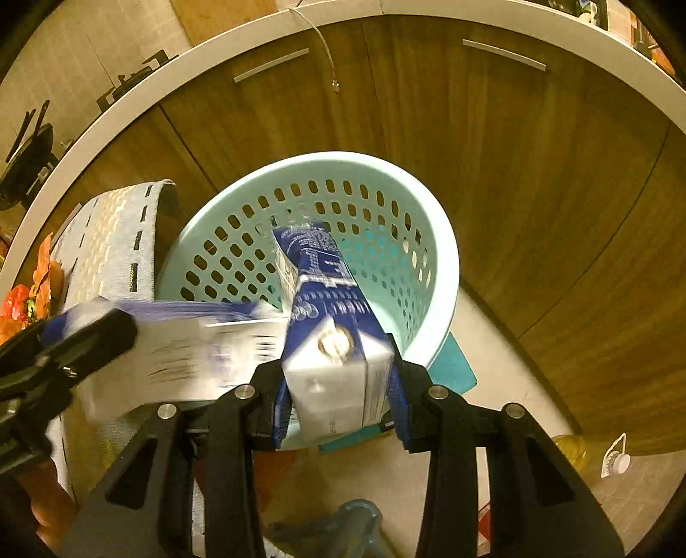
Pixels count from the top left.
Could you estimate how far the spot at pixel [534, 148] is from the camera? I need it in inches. 11.4 inches
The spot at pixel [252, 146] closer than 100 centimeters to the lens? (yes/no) yes
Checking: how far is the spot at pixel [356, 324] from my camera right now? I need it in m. 0.094 meters
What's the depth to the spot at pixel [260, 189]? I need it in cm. 28.0 centimeters
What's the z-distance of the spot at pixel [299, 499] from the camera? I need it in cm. 59.7 centimeters
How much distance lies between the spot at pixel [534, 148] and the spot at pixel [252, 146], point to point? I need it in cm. 49.8 centimeters
